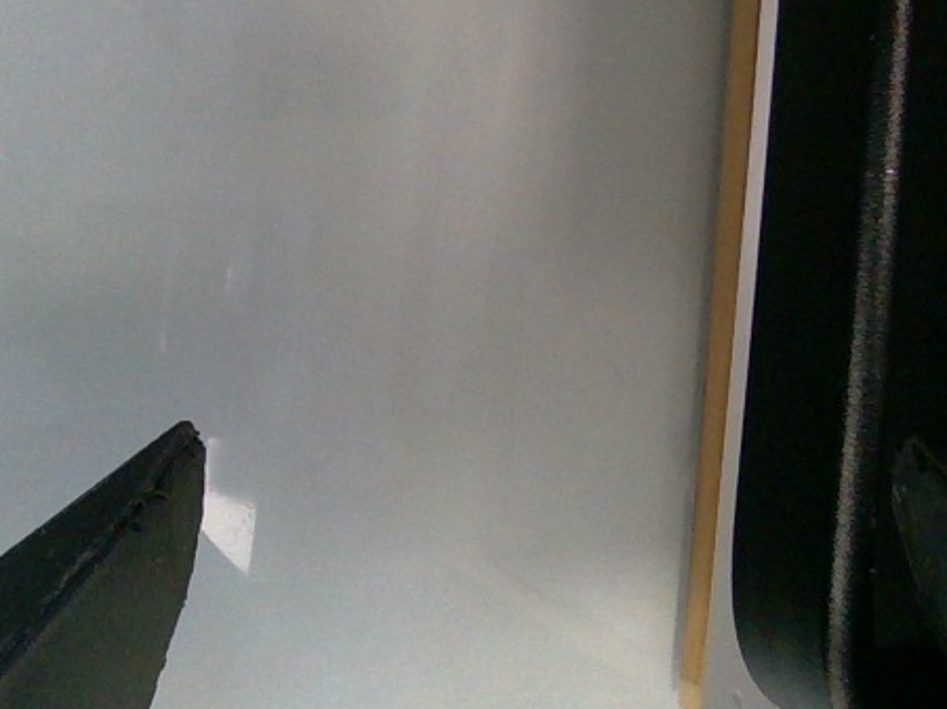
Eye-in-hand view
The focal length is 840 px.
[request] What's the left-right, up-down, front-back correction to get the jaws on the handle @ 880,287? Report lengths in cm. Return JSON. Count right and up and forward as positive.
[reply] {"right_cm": 3.3, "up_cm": 2.6, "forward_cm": -0.2}
